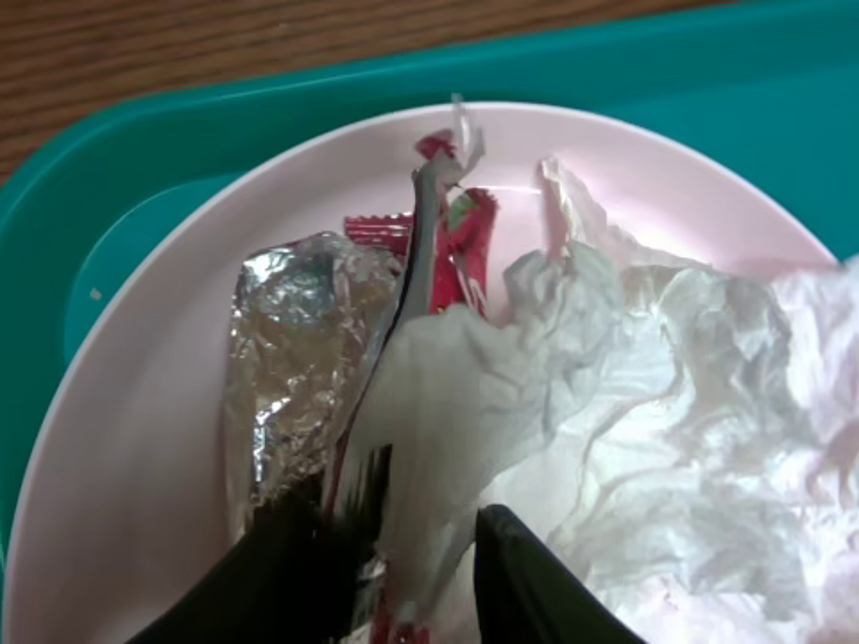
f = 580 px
offset from gripper axis to the teal tray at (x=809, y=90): right: 11.1 centimeters, then up: 6.1 centimeters
gripper approach offset of the teal tray: 9.5 centimeters
